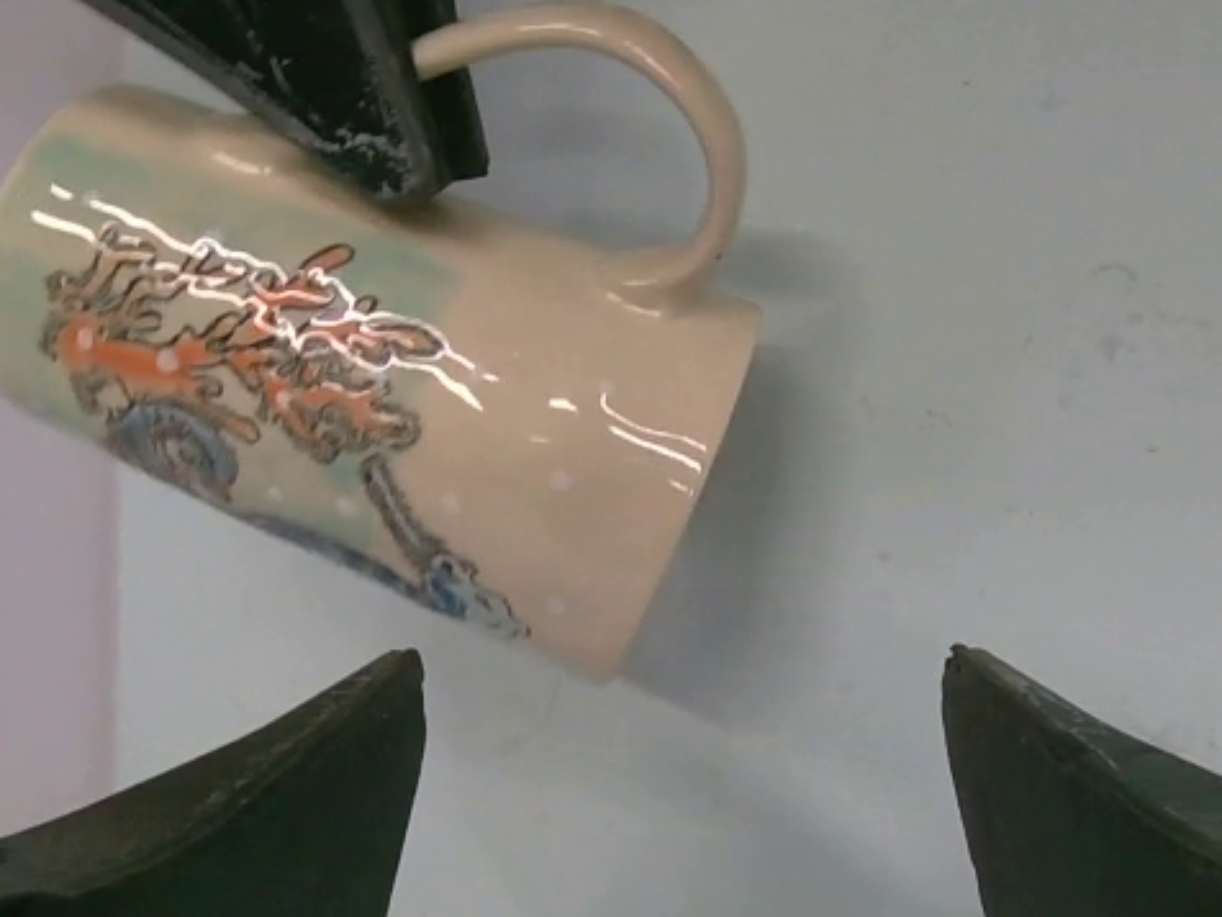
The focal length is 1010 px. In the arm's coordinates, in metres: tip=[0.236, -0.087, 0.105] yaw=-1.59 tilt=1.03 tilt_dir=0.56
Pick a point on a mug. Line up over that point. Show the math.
Mug: pixel (468, 404)
Where the gripper would land: (973, 609)
Offset right in the image: about -0.049 m
Offset up in the image: about 0.042 m
Image right, in the arm's axes = (cos(yaw), sin(yaw)) = (cos(-1.59), sin(-1.59)) = (-0.019, -1.000)
Image up, in the arm's axes = (-sin(yaw), cos(yaw)) = (1.000, -0.019)
Move = offset right * image right + offset up * image up = -0.049 * (-0.019, -1.000) + 0.042 * (1.000, -0.019) = (0.043, 0.048) m
Target = tip + move = (0.236, -0.087) + (0.043, 0.048) = (0.279, -0.039) m
Distance to move = sqrt(0.043^2 + 0.048^2) = 0.064 m
Lined up before moving (within 0.02 m)? 0.064 >= 0.02, so no
